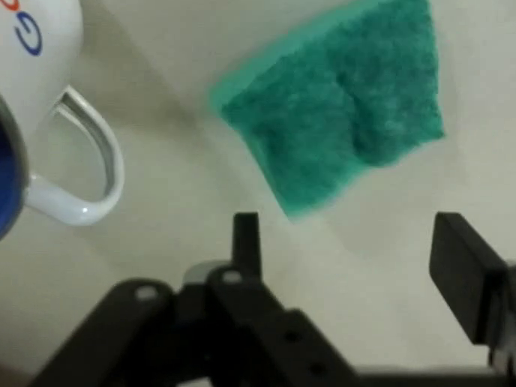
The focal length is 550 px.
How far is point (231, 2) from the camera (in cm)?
20.3
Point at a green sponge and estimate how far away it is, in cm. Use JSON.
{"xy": [328, 103], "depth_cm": 22.0}
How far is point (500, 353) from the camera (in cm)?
11.9
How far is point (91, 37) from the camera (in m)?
0.21
